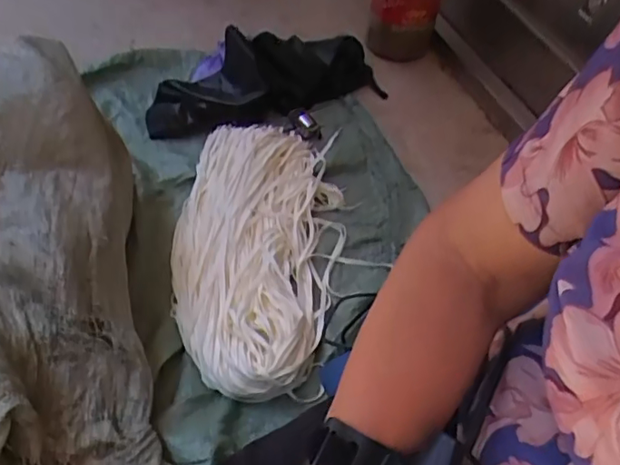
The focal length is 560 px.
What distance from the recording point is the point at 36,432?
21.39 inches

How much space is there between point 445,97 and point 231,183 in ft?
1.697

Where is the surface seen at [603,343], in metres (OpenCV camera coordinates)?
(0.123, 0.047, 0.239)

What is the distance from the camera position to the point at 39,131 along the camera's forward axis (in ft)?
2.127

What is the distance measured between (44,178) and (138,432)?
1.070 feet

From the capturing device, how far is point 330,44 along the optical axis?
1282 mm

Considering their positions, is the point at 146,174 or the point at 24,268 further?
the point at 146,174

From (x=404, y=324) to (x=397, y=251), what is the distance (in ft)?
2.077

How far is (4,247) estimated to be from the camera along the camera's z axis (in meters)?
0.642

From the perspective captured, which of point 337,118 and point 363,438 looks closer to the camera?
point 363,438

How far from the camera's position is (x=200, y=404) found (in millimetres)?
732

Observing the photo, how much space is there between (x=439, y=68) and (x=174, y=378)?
857 millimetres

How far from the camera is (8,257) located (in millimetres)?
635

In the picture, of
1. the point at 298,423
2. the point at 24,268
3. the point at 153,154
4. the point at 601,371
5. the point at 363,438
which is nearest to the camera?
the point at 601,371

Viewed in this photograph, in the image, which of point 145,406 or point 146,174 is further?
point 146,174

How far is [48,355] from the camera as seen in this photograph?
2.087 feet

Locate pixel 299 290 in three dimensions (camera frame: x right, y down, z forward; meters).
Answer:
(-0.017, 0.088, 0.861)

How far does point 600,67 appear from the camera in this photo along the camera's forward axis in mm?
263

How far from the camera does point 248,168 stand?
3.178 ft

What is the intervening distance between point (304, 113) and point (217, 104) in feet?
0.572

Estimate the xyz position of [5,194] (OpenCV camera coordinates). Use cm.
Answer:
(-36.1, -4.5, 65.7)

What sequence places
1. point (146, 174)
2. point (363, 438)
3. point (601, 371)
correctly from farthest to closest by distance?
point (146, 174) > point (363, 438) > point (601, 371)

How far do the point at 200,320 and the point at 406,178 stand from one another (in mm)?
475
